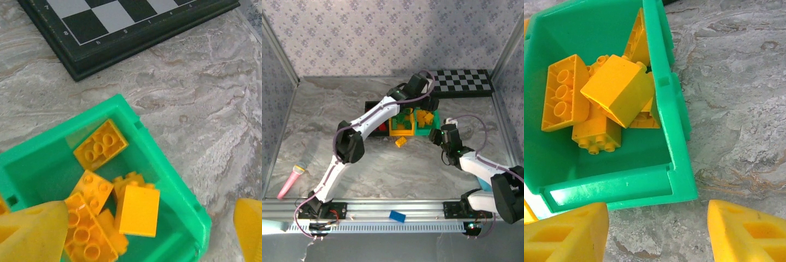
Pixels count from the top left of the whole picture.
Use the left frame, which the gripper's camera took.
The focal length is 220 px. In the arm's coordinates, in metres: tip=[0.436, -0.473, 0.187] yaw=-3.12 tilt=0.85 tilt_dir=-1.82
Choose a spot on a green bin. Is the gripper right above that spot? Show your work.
Green bin: pixel (35, 167)
Where the gripper would land: (114, 211)
Gap right in the image ≈ -0.073 m
Gap up in the image ≈ 0.038 m
Image right, in the arm's axes = (cos(yaw), sin(yaw)) = (cos(-3.12), sin(-3.12)) = (-1.000, -0.022)
Image up, in the arm's axes = (-sin(yaw), cos(yaw)) = (0.022, -1.000)
Move = gap right × image right + gap up × image up = -0.073 × (-1.000, -0.022) + 0.038 × (0.022, -1.000) = (0.074, -0.036) m
Goal = tip + move = (0.436, -0.473) + (0.074, -0.036) = (0.510, -0.509) m
Distance to move = √(0.074² + (-0.036)²) = 0.082 m
Lined up (within 0.02 m)? 0.082 ≥ 0.02, so no
